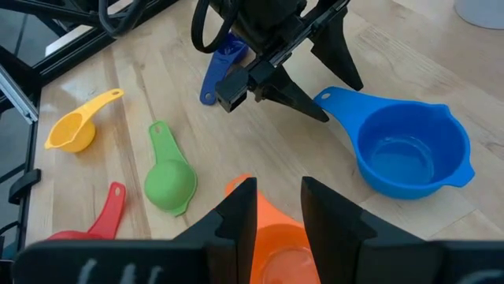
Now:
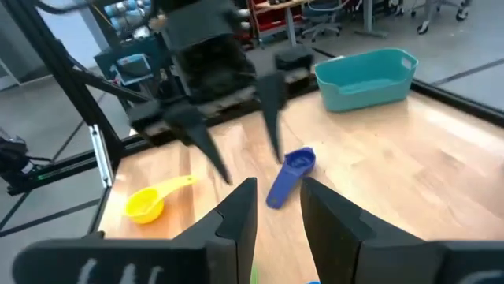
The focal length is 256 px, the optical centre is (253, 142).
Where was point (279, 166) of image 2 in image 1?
[210, 55]
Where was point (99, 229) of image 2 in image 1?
[35, 167]
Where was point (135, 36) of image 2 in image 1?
out of view
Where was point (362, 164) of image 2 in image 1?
hidden
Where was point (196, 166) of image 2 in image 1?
[123, 77]
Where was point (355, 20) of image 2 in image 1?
out of view
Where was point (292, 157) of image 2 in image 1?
[223, 42]
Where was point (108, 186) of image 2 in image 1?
[33, 121]
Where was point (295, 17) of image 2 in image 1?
out of view
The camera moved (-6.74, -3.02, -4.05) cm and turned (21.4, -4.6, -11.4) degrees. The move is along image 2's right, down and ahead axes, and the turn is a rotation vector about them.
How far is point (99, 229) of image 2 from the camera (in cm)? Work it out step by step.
Match in image 1: (35, 167)
Lens distortion: small
Corrected for the turn = (35, 167) rotated by (-21.4, 4.6, 11.4) degrees = (43, 221)
Shift in x = 43 - 99 = -56 px
Pixels from centre = 43 - 253 = -210 px
Depth = (focal length * move right - pixels from centre * move ahead) / shift = (256 * (-6.74) - (-210) * (-4.05)) / (-56) = (-1725.44 - 850.5) / (-56) = -2575.94 / (-56) = 46.0 cm
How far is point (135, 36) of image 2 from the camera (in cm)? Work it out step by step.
Match in image 1: out of view, so can't triangulate
Depth ≈ 234.6 cm
